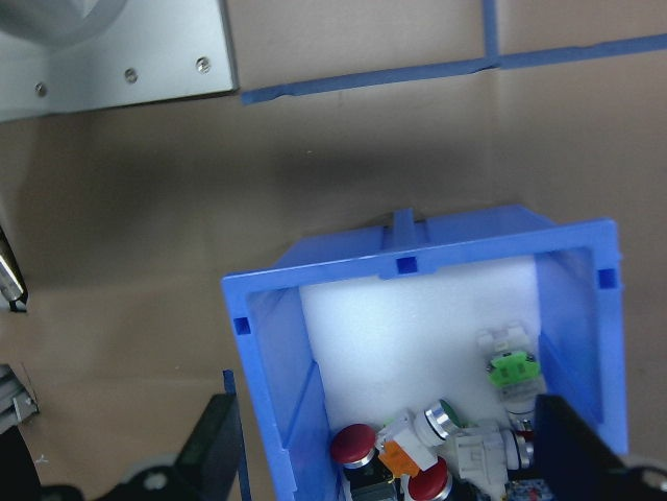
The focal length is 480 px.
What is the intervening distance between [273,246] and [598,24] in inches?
11.29

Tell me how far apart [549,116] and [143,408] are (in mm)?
435

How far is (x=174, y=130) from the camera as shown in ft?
1.283

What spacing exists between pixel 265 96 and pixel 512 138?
0.621 feet

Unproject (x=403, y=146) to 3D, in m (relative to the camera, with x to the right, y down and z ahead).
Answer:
(0.050, -0.080, 0.368)

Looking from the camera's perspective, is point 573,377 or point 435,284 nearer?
point 573,377

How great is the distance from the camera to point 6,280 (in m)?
0.437

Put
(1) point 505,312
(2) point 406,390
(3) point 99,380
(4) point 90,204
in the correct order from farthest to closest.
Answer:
(3) point 99,380
(4) point 90,204
(2) point 406,390
(1) point 505,312

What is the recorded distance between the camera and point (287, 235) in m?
0.399

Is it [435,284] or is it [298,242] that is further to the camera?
[298,242]

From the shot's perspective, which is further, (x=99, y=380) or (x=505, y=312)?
(x=99, y=380)

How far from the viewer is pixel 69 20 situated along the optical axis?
33.7 cm

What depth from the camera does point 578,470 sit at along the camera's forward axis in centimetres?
11.2

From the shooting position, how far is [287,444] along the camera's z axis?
0.953 ft

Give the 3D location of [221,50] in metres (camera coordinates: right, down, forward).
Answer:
(-0.088, -0.151, 0.363)

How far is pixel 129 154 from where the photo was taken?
402 mm

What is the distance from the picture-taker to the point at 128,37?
371 millimetres

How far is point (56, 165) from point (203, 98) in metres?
0.147

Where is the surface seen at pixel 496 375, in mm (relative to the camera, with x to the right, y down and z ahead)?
(113, 88, 343)

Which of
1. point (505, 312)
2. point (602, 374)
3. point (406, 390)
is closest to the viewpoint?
point (602, 374)

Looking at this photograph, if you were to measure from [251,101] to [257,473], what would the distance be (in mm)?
338

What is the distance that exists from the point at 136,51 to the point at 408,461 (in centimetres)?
37.8

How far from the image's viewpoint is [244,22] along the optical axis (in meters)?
0.363
